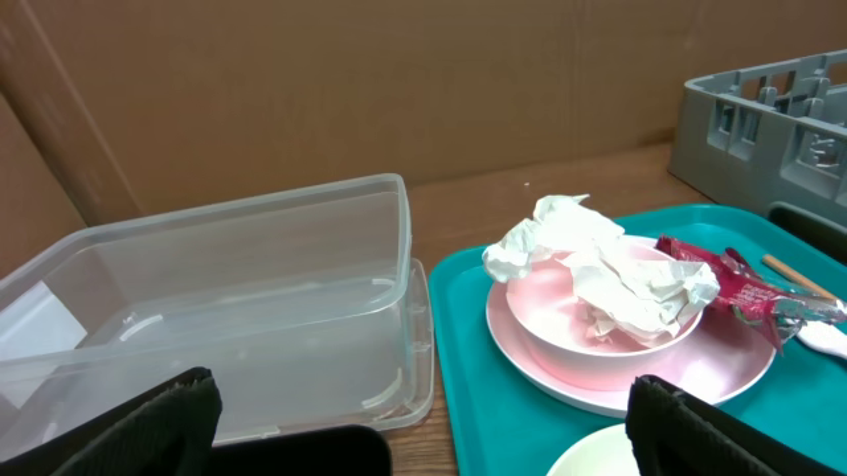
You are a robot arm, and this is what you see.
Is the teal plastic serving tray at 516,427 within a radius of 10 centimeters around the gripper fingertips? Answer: no
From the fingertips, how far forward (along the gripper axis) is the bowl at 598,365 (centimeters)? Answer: about 11.4 centimeters
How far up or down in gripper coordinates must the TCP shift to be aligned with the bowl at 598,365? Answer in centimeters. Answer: down: 9.7 centimeters
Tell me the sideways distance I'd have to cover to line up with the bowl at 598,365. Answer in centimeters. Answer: right: 9.8 centimeters
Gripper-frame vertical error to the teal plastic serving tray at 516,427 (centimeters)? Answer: down: 14.6 centimeters
